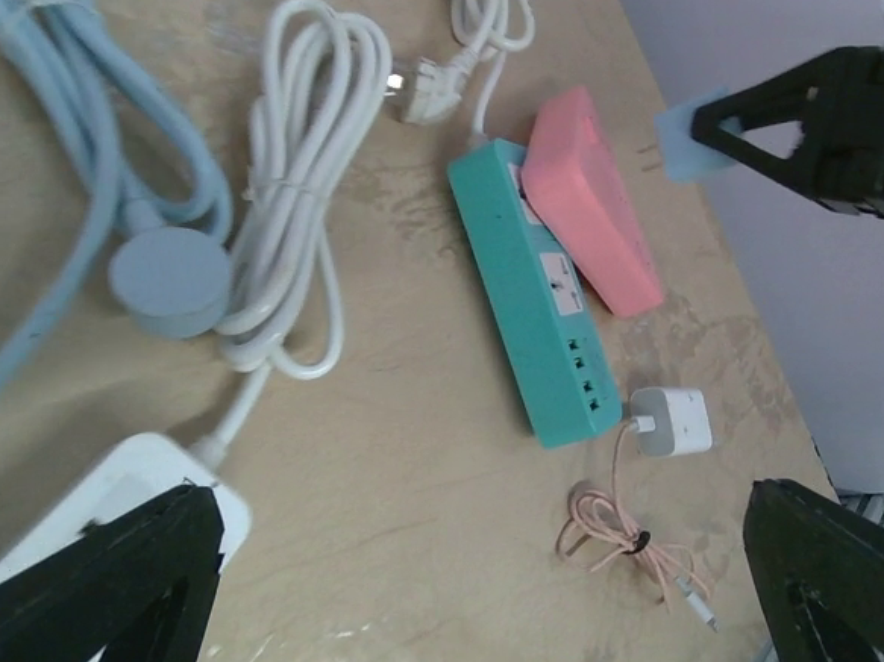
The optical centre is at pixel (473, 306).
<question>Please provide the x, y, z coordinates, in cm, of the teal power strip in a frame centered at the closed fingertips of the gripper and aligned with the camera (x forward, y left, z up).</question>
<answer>(19.5, -3.8, 1.3)</answer>
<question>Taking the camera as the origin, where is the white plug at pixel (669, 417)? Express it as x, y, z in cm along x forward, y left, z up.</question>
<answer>(35.2, -11.6, -6.6)</answer>
